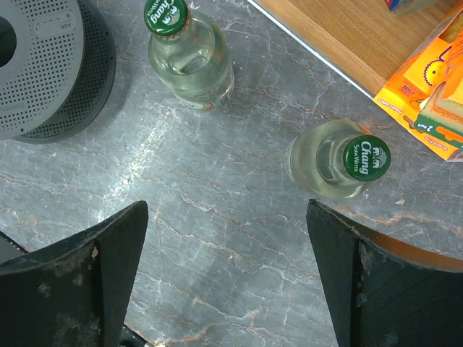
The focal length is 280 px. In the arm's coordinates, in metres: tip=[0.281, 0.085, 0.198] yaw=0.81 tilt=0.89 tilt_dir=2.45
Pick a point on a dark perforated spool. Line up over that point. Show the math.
Dark perforated spool: at (84, 104)
Spot straight below the gripper: (239, 189)
Error right in the picture ≈ -0.186 m
Error up in the picture ≈ 0.104 m
Picture right, in the arm's axes = (cos(yaw), sin(yaw)) = (cos(0.81), sin(0.81)) = (0.689, 0.724)
Picture up, in the arm's axes = (-sin(yaw), cos(yaw)) = (-0.724, 0.689)
Move = error right × picture right + error up × picture up = -0.186 × (0.689, 0.724) + 0.104 × (-0.724, 0.689) = (-0.203, -0.063) m
Goal = tip + move = (0.281, 0.085) + (-0.203, -0.063) = (0.078, 0.022) m
Distance to move = √((-0.203)² + (-0.063)²) = 0.213 m
Lined up already (within 0.02 m)? 0.213 ≥ 0.02, so no
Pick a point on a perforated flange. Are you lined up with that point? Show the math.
Perforated flange: at (42, 30)
Spot straight below the gripper: (239, 189)
Error right in the picture ≈ -0.192 m
Error up in the picture ≈ 0.164 m
Picture right, in the arm's axes = (cos(yaw), sin(yaw)) = (cos(0.81), sin(0.81)) = (0.689, 0.724)
Picture up, in the arm's axes = (-sin(yaw), cos(yaw)) = (-0.724, 0.689)
Move = error right × picture right + error up × picture up = -0.192 × (0.689, 0.724) + 0.164 × (-0.724, 0.689) = (-0.251, -0.026) m
Goal = tip + move = (0.281, 0.085) + (-0.251, -0.026) = (0.030, 0.059) m
Distance to move = √((-0.251)² + (-0.026)²) = 0.252 m
Lined up (within 0.02 m)? 0.252 ≥ 0.02, so no
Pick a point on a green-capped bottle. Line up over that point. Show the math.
Green-capped bottle: at (190, 59)
Spot straight below the gripper: (239, 189)
Error right in the picture ≈ -0.028 m
Error up in the picture ≈ 0.100 m
Picture right, in the arm's axes = (cos(yaw), sin(yaw)) = (cos(0.81), sin(0.81)) = (0.689, 0.724)
Picture up, in the arm's axes = (-sin(yaw), cos(yaw)) = (-0.724, 0.689)
Move = error right × picture right + error up × picture up = -0.028 × (0.689, 0.724) + 0.100 × (-0.724, 0.689) = (-0.092, 0.049) m
Goal = tip + move = (0.281, 0.085) + (-0.092, 0.049) = (0.189, 0.134) m
Distance to move = √((-0.092)² + 0.049²) = 0.104 m
Lined up already (within 0.02 m)? 0.104 ≥ 0.02, so no
